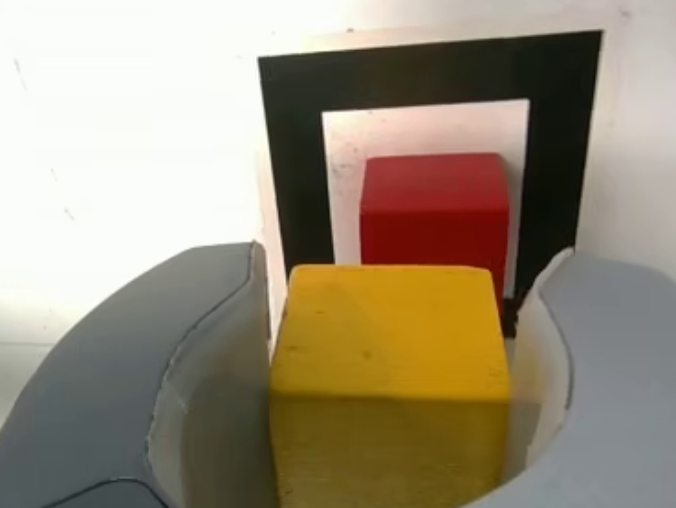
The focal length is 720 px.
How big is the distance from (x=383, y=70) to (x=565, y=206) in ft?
0.239

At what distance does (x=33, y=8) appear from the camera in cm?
21.8

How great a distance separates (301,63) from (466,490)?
14.5 centimetres

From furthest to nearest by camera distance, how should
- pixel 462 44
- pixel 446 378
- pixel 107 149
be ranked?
pixel 107 149, pixel 462 44, pixel 446 378

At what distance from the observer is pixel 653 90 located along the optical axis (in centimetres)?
21.8

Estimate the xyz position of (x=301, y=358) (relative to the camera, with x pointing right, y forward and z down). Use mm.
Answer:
(-6, 115, 17)

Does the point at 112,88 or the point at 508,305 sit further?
the point at 508,305

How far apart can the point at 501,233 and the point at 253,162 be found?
8.5cm

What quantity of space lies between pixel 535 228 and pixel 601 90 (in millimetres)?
47

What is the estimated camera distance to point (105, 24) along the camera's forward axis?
219mm

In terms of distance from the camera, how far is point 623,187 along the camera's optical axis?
233mm

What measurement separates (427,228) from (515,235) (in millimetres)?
57

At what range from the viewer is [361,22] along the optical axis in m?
0.214

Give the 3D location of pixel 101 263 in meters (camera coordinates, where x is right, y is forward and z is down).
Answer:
(-0.090, 0.265, 0.003)

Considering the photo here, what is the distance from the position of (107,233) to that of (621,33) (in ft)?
0.581

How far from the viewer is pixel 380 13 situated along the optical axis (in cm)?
21.2

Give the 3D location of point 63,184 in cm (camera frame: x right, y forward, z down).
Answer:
(-9.8, 24.8, -2.5)

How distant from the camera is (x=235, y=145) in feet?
0.776

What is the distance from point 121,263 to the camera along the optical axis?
10.39 inches

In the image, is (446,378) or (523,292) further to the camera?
(523,292)

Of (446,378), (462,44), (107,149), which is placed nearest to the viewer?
(446,378)

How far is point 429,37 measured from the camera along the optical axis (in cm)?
21.5
